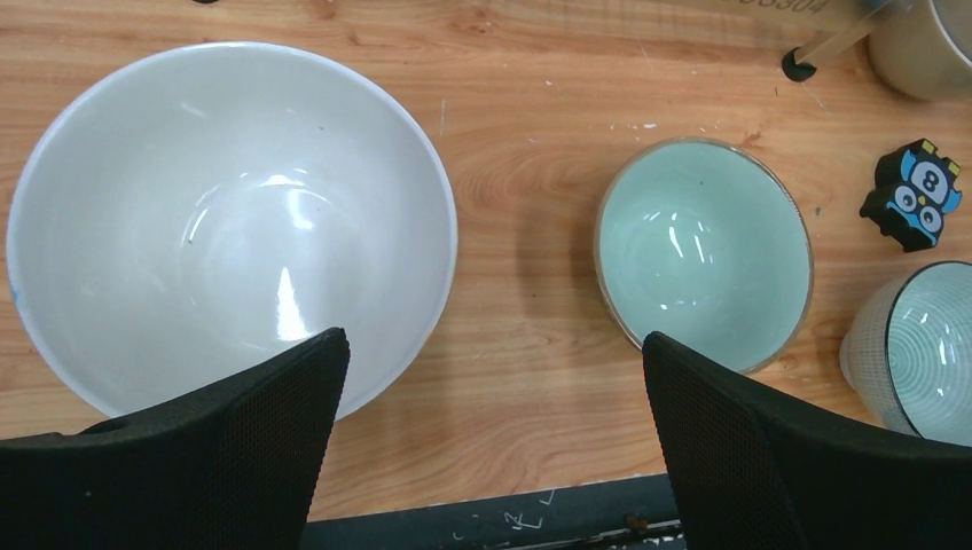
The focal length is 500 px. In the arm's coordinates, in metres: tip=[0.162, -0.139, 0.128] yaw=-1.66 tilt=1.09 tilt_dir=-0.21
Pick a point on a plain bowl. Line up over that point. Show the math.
Plain bowl: pixel (234, 206)
Where the gripper would land: (441, 357)
Gap right in the picture ≈ -0.107 m
Gap up in the picture ≈ 0.069 m
Picture right, in the arm's axes = (cos(yaw), sin(yaw)) = (cos(-1.66), sin(-1.66)) = (-0.089, -0.996)
Picture up, in the arm's axes = (-sin(yaw), cos(yaw)) = (0.996, -0.089)
Move = gap right * picture right + gap up * picture up = -0.107 * (-0.089, -0.996) + 0.069 * (0.996, -0.089) = (0.078, 0.100) m
Goal = tip + move = (0.162, -0.139) + (0.078, 0.100) = (0.240, -0.039) m
Distance to move = sqrt(0.078^2 + 0.100^2) = 0.127 m
Lined up to begin with (within 0.02 m)? 0.127 >= 0.02, so no
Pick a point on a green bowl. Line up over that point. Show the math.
Green bowl: pixel (703, 258)
Where the gripper would land: (441, 357)
Gap right in the picture ≈ 0.127 m
Gap up in the picture ≈ 0.053 m
Picture right, in the arm's axes = (cos(yaw), sin(yaw)) = (cos(-1.66), sin(-1.66)) = (-0.089, -0.996)
Picture up, in the arm's axes = (-sin(yaw), cos(yaw)) = (0.996, -0.089)
Move = gap right * picture right + gap up * picture up = 0.127 * (-0.089, -0.996) + 0.053 * (0.996, -0.089) = (0.041, -0.131) m
Goal = tip + move = (0.162, -0.139) + (0.041, -0.131) = (0.203, -0.270) m
Distance to move = sqrt(0.041^2 + (-0.131)^2) = 0.137 m
Lined up to begin with (within 0.02 m)? 0.137 >= 0.02, so no
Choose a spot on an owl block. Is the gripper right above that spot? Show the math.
Owl block: pixel (912, 197)
Where the gripper would land: (441, 357)
Gap right in the picture ≈ 0.309 m
Gap up in the picture ≈ 0.115 m
Picture right, in the arm's axes = (cos(yaw), sin(yaw)) = (cos(-1.66), sin(-1.66)) = (-0.089, -0.996)
Picture up, in the arm's axes = (-sin(yaw), cos(yaw)) = (0.996, -0.089)
Move = gap right * picture right + gap up * picture up = 0.309 * (-0.089, -0.996) + 0.115 * (0.996, -0.089) = (0.087, -0.318) m
Goal = tip + move = (0.162, -0.139) + (0.087, -0.318) = (0.249, -0.457) m
Distance to move = sqrt(0.087^2 + (-0.318)^2) = 0.330 m
Lined up (within 0.02 m)? 0.330 >= 0.02, so no
